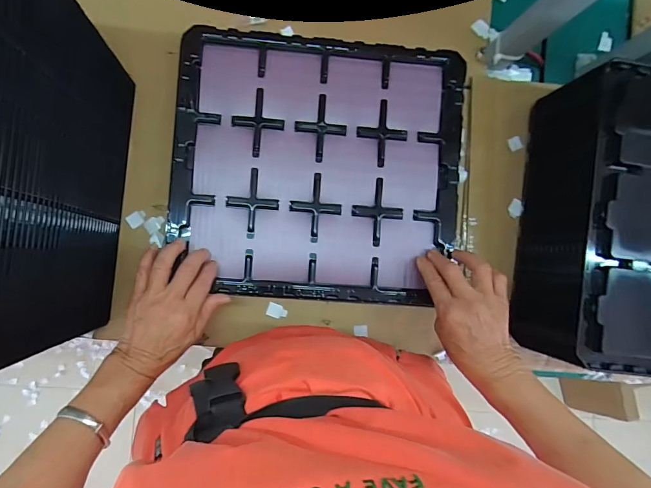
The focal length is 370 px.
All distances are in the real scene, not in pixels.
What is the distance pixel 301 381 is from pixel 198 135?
334 mm

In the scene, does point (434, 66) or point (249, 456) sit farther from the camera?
point (434, 66)

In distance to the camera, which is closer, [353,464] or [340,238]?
[353,464]

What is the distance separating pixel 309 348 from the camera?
13.75 inches

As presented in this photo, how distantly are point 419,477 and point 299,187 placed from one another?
0.365 meters

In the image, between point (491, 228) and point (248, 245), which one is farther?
point (491, 228)

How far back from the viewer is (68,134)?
1.092 feet

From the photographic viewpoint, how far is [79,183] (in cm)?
36.1

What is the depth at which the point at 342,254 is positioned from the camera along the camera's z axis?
488 mm

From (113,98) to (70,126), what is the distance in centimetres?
10.9

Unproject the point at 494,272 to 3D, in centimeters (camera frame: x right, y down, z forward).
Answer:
(19.2, 3.3, 45.2)

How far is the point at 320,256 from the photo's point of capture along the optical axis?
1.581ft

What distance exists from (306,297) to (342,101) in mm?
262

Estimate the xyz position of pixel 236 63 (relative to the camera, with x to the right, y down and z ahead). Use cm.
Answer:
(-11.6, -23.6, 47.4)

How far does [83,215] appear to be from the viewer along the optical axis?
37.1cm

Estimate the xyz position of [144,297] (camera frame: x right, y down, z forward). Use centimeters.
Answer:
(-19.8, 5.9, 38.6)

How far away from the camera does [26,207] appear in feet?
0.921

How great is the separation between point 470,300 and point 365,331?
0.145 metres

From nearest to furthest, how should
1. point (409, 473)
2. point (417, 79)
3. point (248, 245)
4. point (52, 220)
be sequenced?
1. point (409, 473)
2. point (52, 220)
3. point (248, 245)
4. point (417, 79)

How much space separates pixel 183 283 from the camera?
40.4 cm

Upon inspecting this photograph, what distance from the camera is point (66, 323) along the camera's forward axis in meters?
0.362

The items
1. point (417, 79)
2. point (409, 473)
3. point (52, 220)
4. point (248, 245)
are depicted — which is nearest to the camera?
point (409, 473)

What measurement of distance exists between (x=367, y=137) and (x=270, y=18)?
21.8 cm
